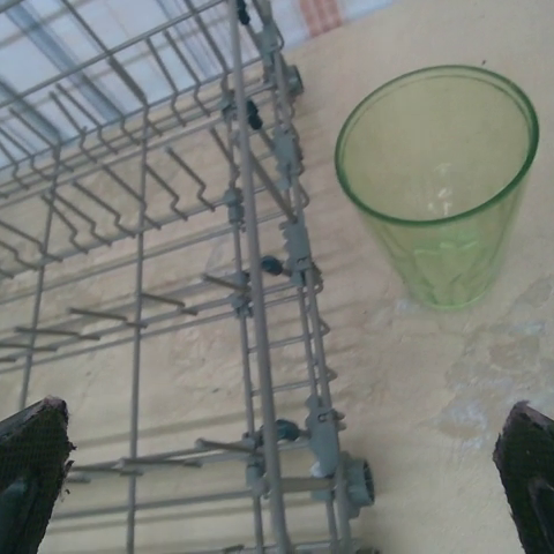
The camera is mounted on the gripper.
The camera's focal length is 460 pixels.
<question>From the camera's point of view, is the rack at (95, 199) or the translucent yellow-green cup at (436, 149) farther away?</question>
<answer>the rack</answer>
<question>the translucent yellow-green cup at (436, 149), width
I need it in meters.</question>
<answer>0.08 meters</answer>
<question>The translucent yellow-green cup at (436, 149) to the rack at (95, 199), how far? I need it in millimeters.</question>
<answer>358 millimeters</answer>
